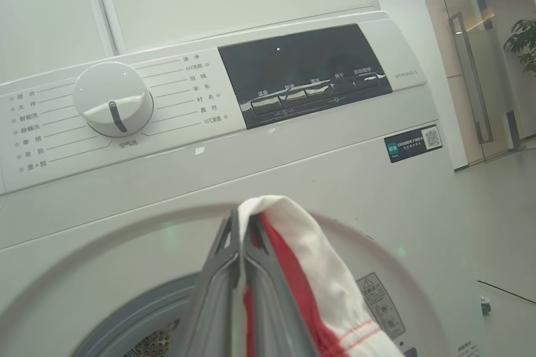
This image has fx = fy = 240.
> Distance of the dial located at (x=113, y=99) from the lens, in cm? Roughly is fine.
Its depth is about 17 cm.
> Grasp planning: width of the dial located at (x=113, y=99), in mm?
About 48 mm across.
